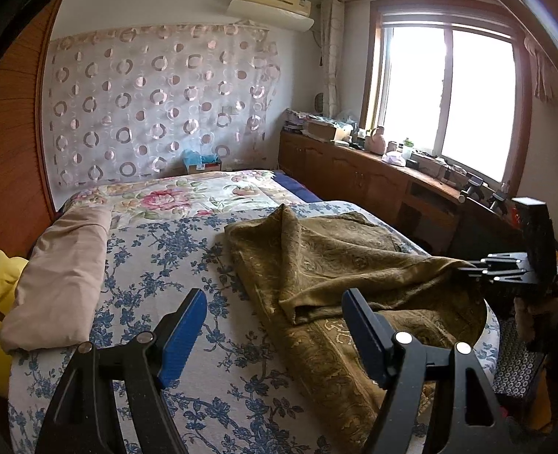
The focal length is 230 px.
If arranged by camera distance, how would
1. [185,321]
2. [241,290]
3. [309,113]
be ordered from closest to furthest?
[185,321], [241,290], [309,113]

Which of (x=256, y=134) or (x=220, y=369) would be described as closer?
(x=220, y=369)

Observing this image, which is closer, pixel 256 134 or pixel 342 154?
pixel 342 154

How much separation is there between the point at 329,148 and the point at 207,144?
1.111m

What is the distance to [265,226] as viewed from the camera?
0.330 meters

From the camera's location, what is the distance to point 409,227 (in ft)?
4.876

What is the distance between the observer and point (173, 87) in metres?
1.542

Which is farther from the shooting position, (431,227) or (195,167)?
(195,167)

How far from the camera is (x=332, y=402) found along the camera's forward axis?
0.414 ft

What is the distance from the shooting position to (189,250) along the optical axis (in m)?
0.308

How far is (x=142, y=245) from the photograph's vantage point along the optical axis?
301mm

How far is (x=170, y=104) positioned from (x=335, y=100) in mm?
1563

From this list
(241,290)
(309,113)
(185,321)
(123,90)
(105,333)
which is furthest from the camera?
(309,113)

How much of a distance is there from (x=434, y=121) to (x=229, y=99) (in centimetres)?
180.1

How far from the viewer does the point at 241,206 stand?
1083 mm

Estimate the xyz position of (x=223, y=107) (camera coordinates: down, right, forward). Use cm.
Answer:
(-111.7, -51.0, 187.1)

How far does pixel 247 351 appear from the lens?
0.185 meters

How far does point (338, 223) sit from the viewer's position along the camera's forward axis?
0.441 meters

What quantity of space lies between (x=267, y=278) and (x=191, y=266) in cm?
10.4

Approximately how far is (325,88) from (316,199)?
140.0cm

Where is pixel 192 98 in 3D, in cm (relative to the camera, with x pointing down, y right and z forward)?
(-115.1, -75.6, 169.3)

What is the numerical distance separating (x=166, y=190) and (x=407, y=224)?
5.243 feet

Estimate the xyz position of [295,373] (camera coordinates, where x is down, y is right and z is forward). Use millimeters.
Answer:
(123, 15, 164)
